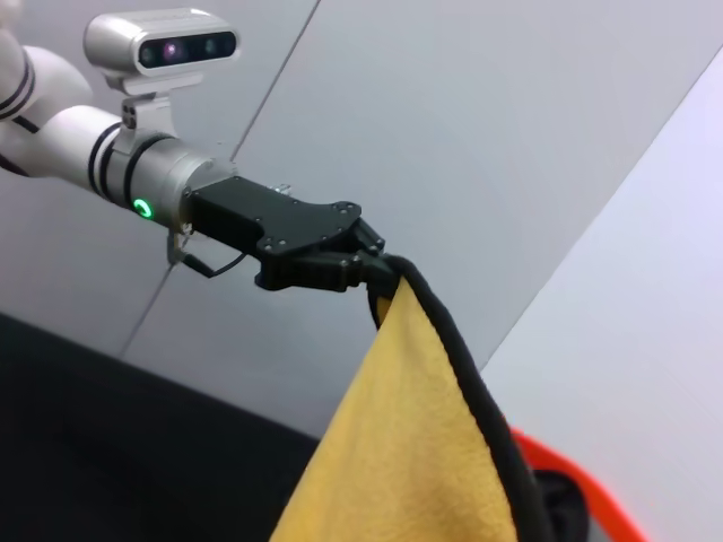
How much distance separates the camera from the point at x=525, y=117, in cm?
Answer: Approximately 72.9 cm.
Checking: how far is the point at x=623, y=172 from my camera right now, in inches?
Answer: Approximately 30.7 in.
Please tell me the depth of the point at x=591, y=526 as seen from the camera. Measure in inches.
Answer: Approximately 24.2 in.
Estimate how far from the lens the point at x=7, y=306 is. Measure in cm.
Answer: Approximately 69.1 cm.
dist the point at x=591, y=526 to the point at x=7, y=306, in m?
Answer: Approximately 0.597 m.
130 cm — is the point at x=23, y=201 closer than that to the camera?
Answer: Yes.
